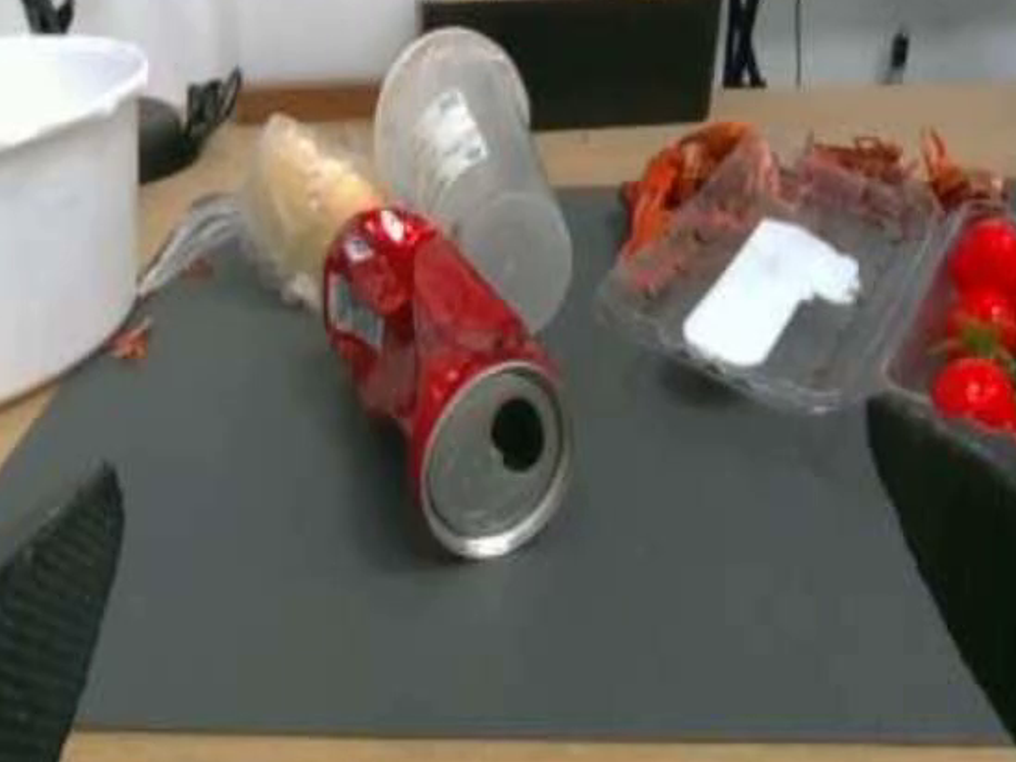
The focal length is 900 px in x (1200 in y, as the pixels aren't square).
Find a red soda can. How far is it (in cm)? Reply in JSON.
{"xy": [435, 348], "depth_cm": 28.3}
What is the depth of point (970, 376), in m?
0.313
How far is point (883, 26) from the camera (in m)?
2.710
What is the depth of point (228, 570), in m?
0.295
